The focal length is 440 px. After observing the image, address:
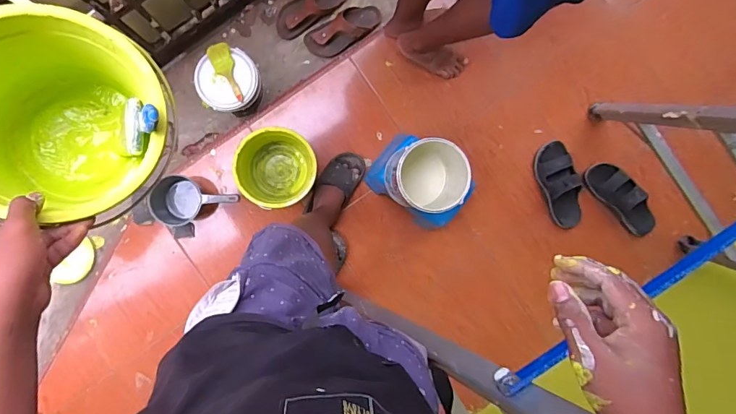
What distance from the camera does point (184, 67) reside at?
4.708ft

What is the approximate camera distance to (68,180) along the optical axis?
22.88 inches

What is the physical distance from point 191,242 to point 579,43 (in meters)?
1.51

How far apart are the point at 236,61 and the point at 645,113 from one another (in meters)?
1.16

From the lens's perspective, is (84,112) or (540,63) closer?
(84,112)

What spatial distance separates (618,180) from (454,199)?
75.1 centimetres

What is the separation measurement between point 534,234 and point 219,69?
117.9 cm

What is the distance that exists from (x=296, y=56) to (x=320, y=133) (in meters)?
0.30

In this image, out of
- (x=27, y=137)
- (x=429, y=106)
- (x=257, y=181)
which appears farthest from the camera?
(x=429, y=106)

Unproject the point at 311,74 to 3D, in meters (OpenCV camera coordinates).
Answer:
(-0.198, -0.458, 1.466)

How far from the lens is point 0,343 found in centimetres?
34.1

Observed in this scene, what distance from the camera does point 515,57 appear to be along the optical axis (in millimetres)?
1641

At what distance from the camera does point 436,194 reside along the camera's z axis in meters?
1.34

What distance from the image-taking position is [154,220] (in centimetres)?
136.5

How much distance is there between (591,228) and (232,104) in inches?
49.48

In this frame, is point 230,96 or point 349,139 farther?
point 349,139

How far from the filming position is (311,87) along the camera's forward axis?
1442 mm

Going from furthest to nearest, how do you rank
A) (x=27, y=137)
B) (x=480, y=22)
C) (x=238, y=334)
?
(x=480, y=22) → (x=27, y=137) → (x=238, y=334)

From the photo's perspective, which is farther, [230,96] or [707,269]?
[707,269]

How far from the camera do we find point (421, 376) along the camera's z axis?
63.5 centimetres

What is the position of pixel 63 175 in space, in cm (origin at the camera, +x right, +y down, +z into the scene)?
(-43.2, -4.5, 57.7)

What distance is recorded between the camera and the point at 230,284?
0.60m

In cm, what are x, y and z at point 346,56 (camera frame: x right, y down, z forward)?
(-7.7, -51.9, 147.5)
